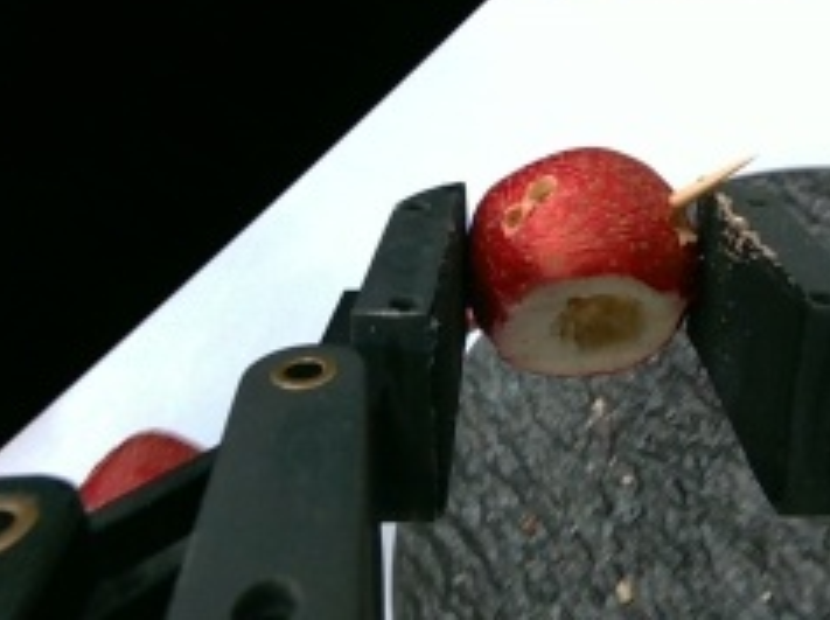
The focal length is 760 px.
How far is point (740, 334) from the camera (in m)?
0.086
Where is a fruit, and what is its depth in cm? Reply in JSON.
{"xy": [583, 253], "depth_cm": 8.7}
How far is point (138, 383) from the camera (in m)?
0.464
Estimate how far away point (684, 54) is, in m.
0.407
